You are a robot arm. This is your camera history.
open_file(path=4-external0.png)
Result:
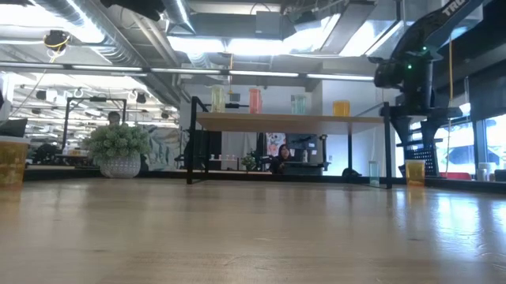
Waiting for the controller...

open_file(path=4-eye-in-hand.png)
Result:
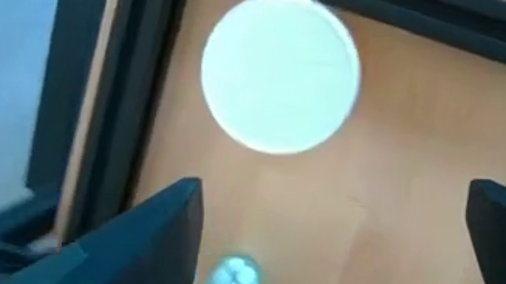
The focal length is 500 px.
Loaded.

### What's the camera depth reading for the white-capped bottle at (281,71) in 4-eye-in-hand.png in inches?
5.4

